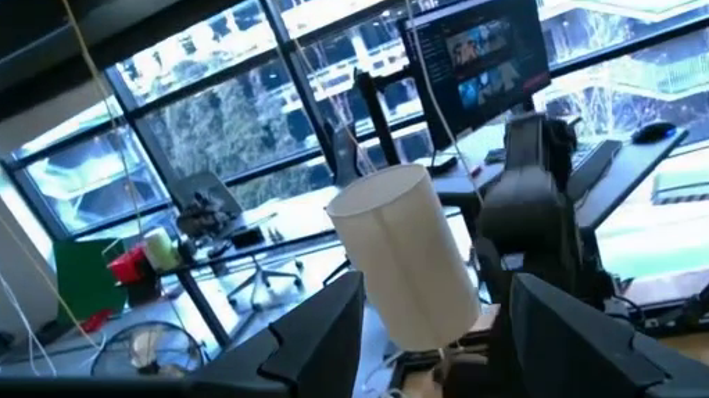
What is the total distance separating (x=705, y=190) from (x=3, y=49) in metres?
5.291

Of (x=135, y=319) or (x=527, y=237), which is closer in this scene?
(x=527, y=237)

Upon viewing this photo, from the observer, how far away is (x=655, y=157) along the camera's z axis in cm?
117.3

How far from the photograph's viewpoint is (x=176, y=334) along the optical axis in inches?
107.36

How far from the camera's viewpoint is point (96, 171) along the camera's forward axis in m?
4.487

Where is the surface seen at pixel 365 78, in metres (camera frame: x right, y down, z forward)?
(0.040, -0.390, 1.469)

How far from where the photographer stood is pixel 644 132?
1.335 meters

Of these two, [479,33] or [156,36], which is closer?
[479,33]

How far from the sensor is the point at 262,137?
3.999 metres

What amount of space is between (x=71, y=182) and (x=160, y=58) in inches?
64.40

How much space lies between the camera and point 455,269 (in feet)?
2.099

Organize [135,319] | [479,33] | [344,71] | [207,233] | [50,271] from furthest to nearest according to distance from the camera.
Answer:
[50,271] → [135,319] → [344,71] → [207,233] → [479,33]

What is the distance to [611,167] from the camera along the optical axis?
3.999 feet

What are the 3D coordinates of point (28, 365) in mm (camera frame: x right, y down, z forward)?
(-2806, 1444, 4063)

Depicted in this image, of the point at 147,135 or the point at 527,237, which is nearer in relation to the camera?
the point at 527,237

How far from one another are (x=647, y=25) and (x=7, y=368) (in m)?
5.930

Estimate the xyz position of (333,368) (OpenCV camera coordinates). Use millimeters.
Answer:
(-3, 29, 77)

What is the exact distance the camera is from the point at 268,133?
3.976 meters

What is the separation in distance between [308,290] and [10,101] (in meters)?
3.224

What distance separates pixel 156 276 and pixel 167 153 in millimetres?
1979

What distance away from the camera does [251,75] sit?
3829 mm

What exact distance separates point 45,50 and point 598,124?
4.445m

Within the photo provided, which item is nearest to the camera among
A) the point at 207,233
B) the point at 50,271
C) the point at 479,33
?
the point at 479,33
